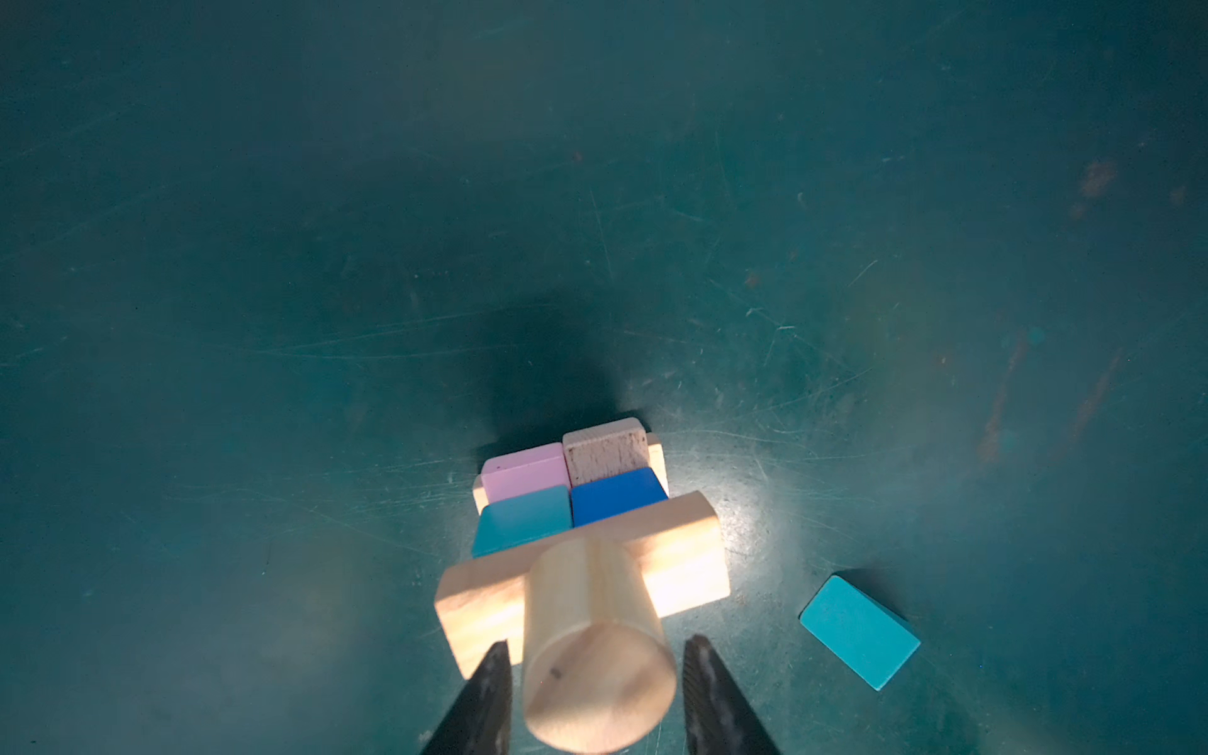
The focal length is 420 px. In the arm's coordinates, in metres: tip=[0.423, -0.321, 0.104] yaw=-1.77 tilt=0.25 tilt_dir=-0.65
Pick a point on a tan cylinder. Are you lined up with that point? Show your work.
Tan cylinder: pixel (587, 587)
Going straight down, the gripper lands at: (593, 658)
Error right in the picture ≈ -0.001 m
Error up in the picture ≈ 0.016 m
Picture right, in the arm's axes = (cos(yaw), sin(yaw)) = (cos(-1.77), sin(-1.77)) = (-0.198, -0.980)
Picture up, in the arm's axes = (-sin(yaw), cos(yaw)) = (0.980, -0.198)
Move = error right × picture right + error up × picture up = -0.001 × (-0.198, -0.980) + 0.016 × (0.980, -0.198) = (0.016, -0.002) m
Target = tip + move = (0.423, -0.321) + (0.016, -0.002) = (0.439, -0.323) m
Length of the move = √(0.016² + (-0.002)²) = 0.016 m
Lined up (within 0.02 m)? 0.016 < 0.02, so yes
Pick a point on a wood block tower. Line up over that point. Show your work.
Wood block tower: pixel (591, 503)
Going straight down, the gripper lands at: (593, 658)
Error right in the picture ≈ 0.005 m
Error up in the picture ≈ 0.012 m
Picture right, in the arm's axes = (cos(yaw), sin(yaw)) = (cos(-1.77), sin(-1.77)) = (-0.198, -0.980)
Picture up, in the arm's axes = (-sin(yaw), cos(yaw)) = (0.980, -0.198)
Move = error right × picture right + error up × picture up = 0.005 × (-0.198, -0.980) + 0.012 × (0.980, -0.198) = (0.011, -0.007) m
Target = tip + move = (0.423, -0.321) + (0.011, -0.007) = (0.434, -0.328) m
Length of the move = √(0.011² + (-0.007)²) = 0.013 m
Lined up before moving (within 0.02 m)? 0.013 < 0.02, so yes
